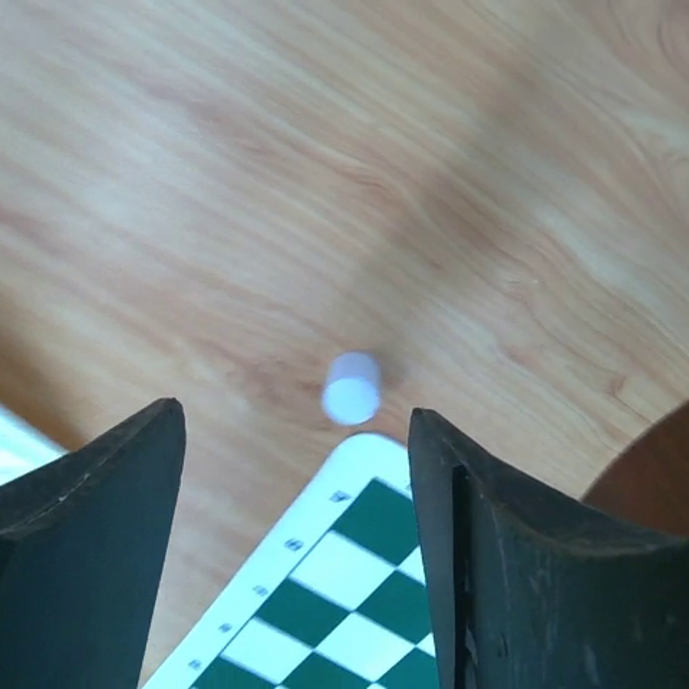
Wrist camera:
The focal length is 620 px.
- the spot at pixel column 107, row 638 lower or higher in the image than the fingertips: Lower.
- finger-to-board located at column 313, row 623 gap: 7.8 inches.
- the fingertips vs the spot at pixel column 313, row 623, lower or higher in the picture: Higher.
